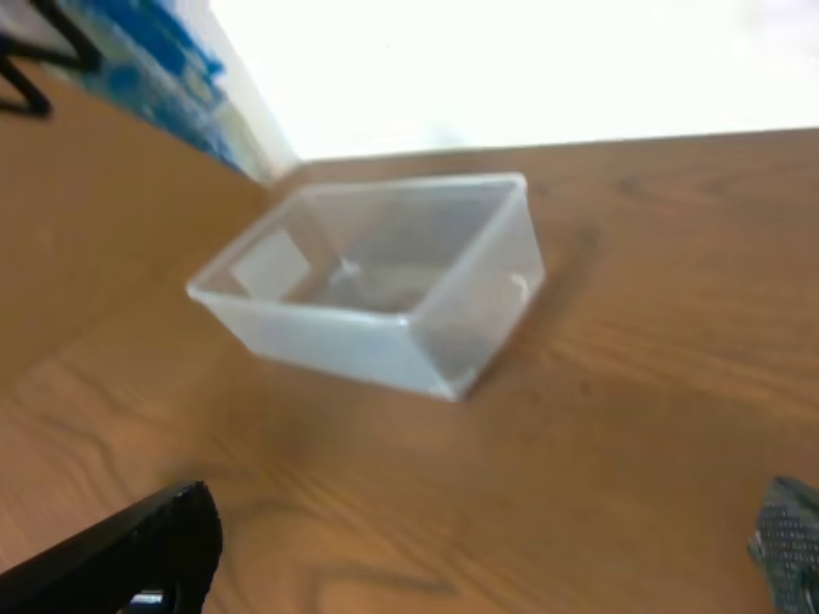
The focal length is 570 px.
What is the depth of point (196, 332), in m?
0.715
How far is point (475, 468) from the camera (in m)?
0.392
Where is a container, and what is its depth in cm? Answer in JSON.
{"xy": [373, 284], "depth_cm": 63.6}
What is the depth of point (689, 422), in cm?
35.5
